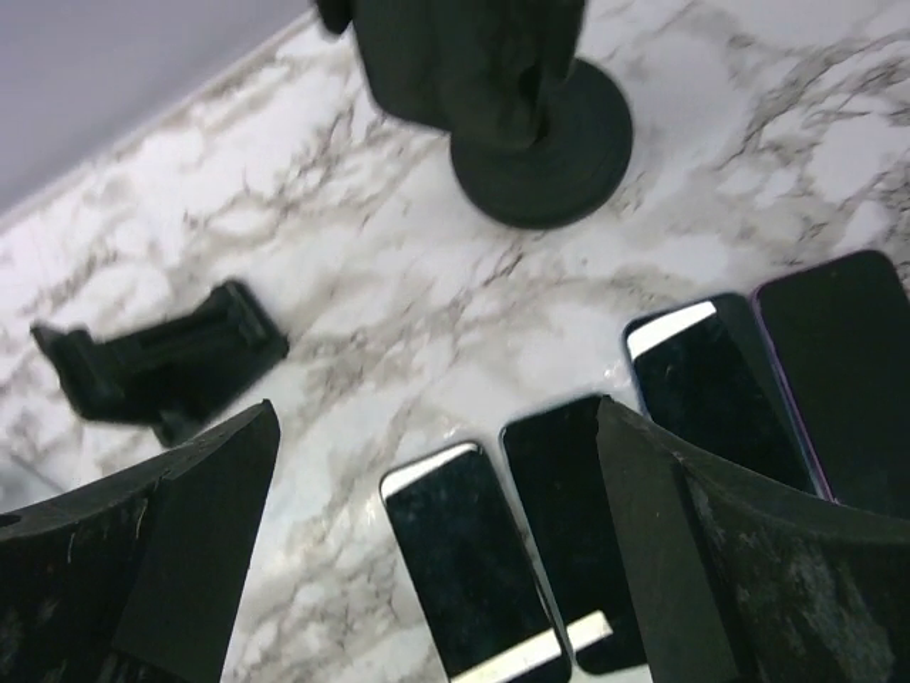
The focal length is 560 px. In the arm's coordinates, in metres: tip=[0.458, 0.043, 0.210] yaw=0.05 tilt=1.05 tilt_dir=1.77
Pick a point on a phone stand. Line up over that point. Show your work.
Phone stand: at (168, 376)
Where the gripper would land: (529, 427)
Gap right in the image ≈ -0.221 m
Gap up in the image ≈ 0.033 m
Image right, in the arm's axes = (cos(yaw), sin(yaw)) = (cos(0.05), sin(0.05)) = (0.999, 0.050)
Image up, in the arm's axes = (-sin(yaw), cos(yaw)) = (-0.050, 0.999)
Move = gap right · image right + gap up · image up = -0.221 · (0.999, 0.050) + 0.033 · (-0.050, 0.999) = (-0.222, 0.022) m
Goal = tip + move = (0.458, 0.043) + (-0.222, 0.022) = (0.236, 0.065) m
Length of the move = √((-0.222)² + 0.022²) = 0.223 m
Lined up before moving (within 0.02 m)? 0.223 ≥ 0.02, so no
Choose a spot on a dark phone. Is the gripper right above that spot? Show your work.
Dark phone: at (550, 447)
Where the gripper would land: (529, 427)
Gap right in the image ≈ 0.011 m
Gap up in the image ≈ -0.012 m
Image right, in the arm's axes = (cos(yaw), sin(yaw)) = (cos(0.05), sin(0.05)) = (0.999, 0.050)
Image up, in the arm's axes = (-sin(yaw), cos(yaw)) = (-0.050, 0.999)
Move = gap right · image right + gap up · image up = 0.011 · (0.999, 0.050) + (-0.012) · (-0.050, 0.999) = (0.012, -0.011) m
Goal = tip + move = (0.458, 0.043) + (0.012, -0.011) = (0.470, 0.032) m
Length of the move = √(0.012² + (-0.011)²) = 0.016 m
Lined up (within 0.02 m)? 0.016 < 0.02, so yes
